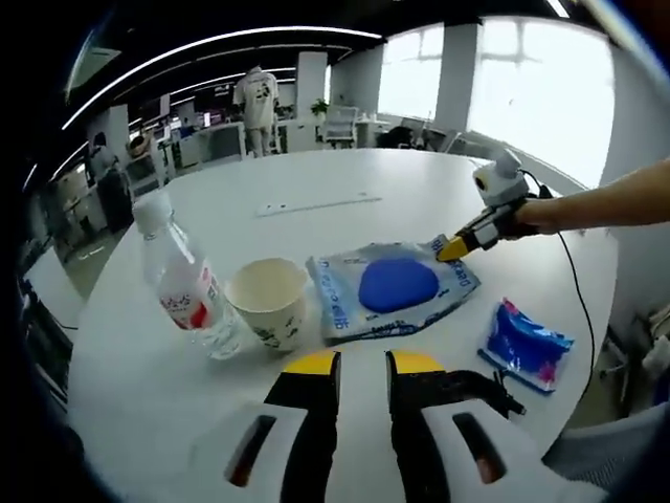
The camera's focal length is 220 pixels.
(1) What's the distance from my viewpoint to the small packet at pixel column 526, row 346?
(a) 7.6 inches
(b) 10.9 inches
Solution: a
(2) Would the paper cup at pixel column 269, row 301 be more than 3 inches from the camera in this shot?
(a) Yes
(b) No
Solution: a
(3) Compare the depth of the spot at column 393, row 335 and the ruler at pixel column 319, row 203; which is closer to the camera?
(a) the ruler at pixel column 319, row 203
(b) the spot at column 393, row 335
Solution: b
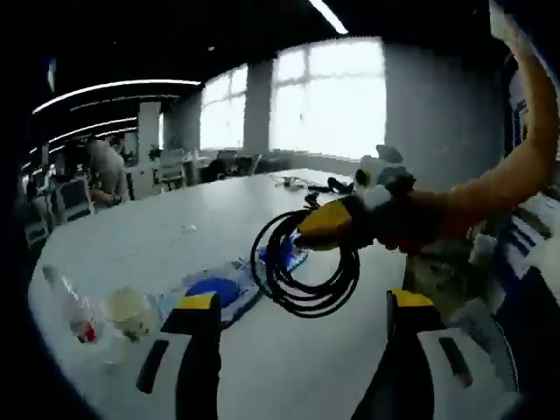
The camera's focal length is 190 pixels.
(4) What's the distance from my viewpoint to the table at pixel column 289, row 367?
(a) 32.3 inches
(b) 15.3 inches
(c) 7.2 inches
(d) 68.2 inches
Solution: c
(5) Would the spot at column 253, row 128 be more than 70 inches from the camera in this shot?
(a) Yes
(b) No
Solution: a
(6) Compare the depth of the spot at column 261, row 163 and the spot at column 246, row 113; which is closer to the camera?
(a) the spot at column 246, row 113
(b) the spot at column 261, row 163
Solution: b
